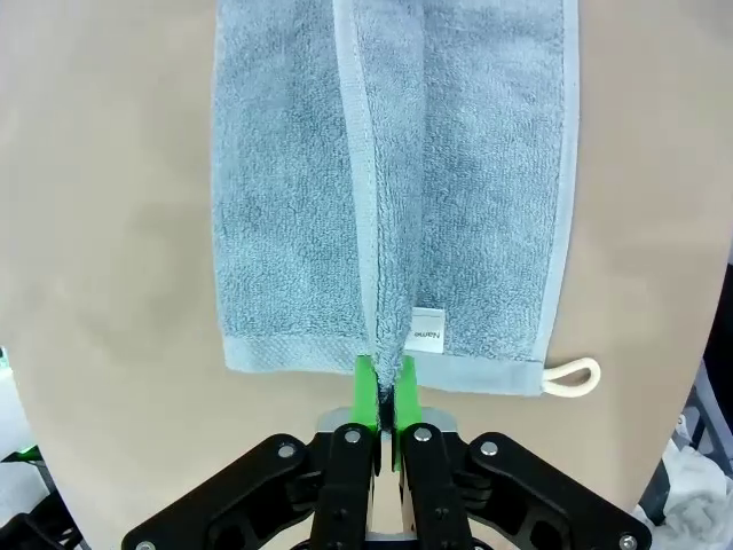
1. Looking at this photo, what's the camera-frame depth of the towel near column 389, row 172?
14.0 centimeters
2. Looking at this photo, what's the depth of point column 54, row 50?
21.4 centimeters
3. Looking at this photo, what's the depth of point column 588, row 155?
16.8 centimeters
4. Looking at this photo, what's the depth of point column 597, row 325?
18.8 centimeters
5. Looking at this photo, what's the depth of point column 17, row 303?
29.5 centimeters
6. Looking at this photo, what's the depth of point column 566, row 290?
18.8 centimeters
